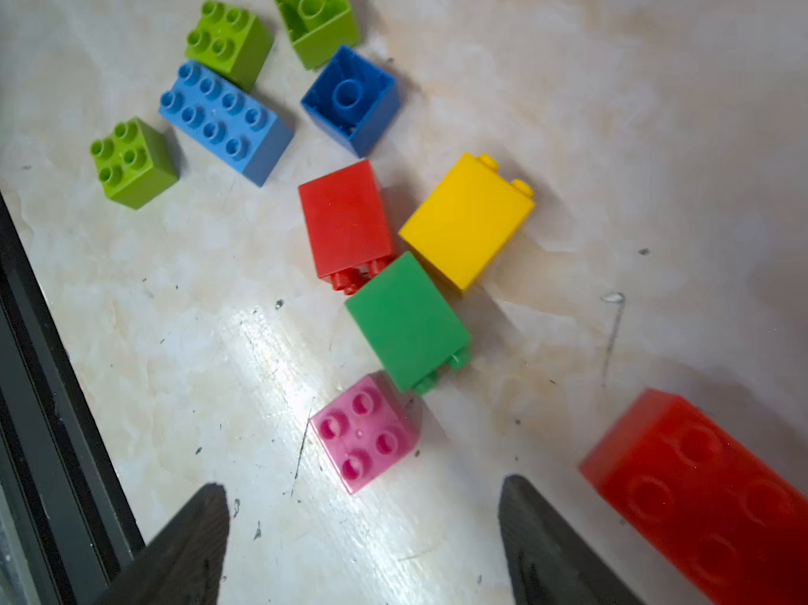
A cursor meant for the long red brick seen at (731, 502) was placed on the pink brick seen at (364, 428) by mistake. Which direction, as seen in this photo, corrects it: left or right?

right

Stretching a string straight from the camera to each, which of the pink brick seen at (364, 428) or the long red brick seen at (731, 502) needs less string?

the long red brick

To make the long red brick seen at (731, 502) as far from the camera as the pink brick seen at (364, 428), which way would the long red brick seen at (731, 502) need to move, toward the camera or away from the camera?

away from the camera

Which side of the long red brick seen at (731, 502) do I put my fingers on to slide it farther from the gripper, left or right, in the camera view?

left

